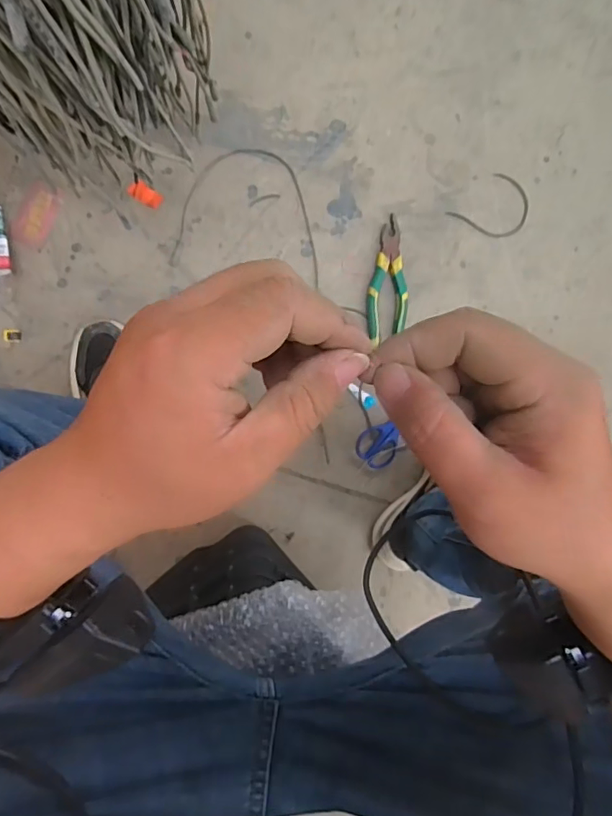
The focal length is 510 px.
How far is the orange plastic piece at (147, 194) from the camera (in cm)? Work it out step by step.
Endpoints: (130, 184), (160, 205)
Real span ≈ 5.1 cm
Span in the image = √((160 − 130)² + (205 − 184)²) = 37 px
Depth = focal length × real span ÷ span in the image = 510 × 5.1 ÷ 37 = 70.3 cm
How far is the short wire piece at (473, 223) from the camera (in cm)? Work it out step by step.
Endpoints: (445, 215), (528, 200)
Real span ≈ 13.1 cm
Span in the image = √((528 − 445)² + (215 − 200)²) = 84 px
Depth = focal length × real span ÷ span in the image = 510 × 13.1 ÷ 84 = 79.5 cm
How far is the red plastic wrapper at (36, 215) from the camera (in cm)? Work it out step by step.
Endpoints: (50, 188), (22, 243)
Real span ≈ 8.6 cm
Span in the image = √((50 − 22)² + (243 − 188)²) = 62 px
Depth = focal length × real span ÷ span in the image = 510 × 8.6 ÷ 62 = 70.7 cm
